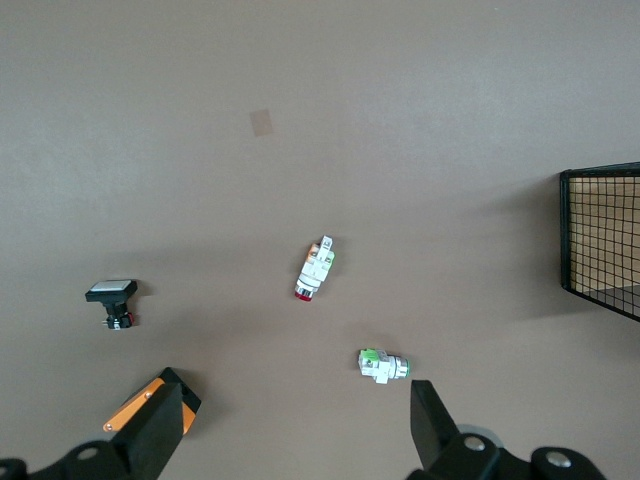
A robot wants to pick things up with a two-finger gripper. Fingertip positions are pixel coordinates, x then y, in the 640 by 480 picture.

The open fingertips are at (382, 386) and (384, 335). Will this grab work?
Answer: Yes

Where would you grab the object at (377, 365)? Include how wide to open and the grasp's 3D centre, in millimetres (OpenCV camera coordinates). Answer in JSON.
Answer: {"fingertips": [[352, 357], [413, 365]], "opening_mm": 83, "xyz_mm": [80, 156, 515]}

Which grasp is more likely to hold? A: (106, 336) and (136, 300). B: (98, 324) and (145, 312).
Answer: B

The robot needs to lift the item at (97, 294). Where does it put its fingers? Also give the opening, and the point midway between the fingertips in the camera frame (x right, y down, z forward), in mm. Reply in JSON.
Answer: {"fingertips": [[80, 296], [151, 301]], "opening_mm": 89, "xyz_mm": [-264, 70, 492]}

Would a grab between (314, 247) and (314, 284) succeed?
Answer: No

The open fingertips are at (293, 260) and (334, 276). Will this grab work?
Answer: Yes

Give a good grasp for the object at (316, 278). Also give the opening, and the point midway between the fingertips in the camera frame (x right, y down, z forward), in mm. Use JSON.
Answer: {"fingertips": [[296, 258], [332, 274]], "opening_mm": 49, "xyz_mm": [-10, 28, 491]}

